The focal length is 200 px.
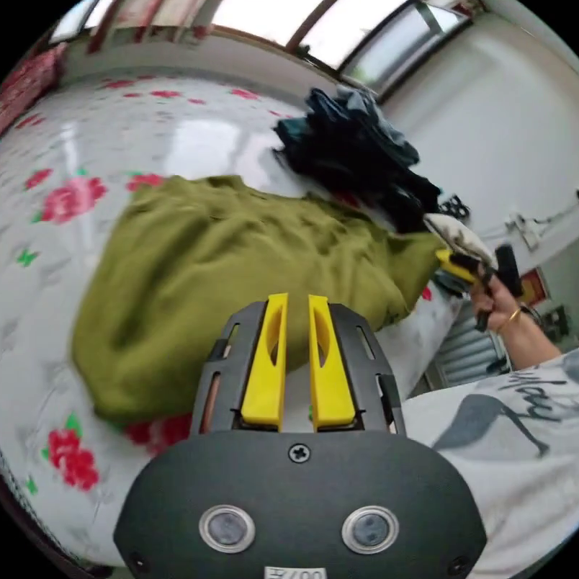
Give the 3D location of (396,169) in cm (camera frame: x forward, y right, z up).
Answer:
(64.6, 40.9, 47.6)

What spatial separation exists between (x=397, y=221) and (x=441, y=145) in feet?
4.56

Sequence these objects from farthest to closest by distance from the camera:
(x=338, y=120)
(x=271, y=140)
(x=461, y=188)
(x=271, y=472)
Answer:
1. (x=461, y=188)
2. (x=271, y=140)
3. (x=338, y=120)
4. (x=271, y=472)

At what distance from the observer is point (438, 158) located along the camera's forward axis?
4.326 feet

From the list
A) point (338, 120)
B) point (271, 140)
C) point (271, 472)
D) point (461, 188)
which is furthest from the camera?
point (461, 188)

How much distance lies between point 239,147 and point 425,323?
844 mm

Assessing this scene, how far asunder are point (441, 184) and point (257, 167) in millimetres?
1782

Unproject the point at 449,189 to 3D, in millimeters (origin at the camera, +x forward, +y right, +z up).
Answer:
(1326, 1409, 920)

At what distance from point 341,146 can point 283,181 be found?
0.24 m

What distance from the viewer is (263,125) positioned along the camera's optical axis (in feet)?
2.49

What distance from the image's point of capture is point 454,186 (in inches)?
50.38

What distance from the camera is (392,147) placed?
0.56 meters

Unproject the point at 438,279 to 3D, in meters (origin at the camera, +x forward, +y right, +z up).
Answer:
(0.765, 0.671, 0.053)

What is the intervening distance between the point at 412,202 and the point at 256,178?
2.391 ft

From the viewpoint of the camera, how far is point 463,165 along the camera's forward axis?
1157mm

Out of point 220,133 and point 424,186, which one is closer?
point 220,133

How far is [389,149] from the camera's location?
56.2 centimetres

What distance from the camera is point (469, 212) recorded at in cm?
122.5

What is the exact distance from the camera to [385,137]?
532mm

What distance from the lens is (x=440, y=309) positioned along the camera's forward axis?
0.69 m

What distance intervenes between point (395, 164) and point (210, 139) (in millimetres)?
656

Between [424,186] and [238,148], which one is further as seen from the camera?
[424,186]
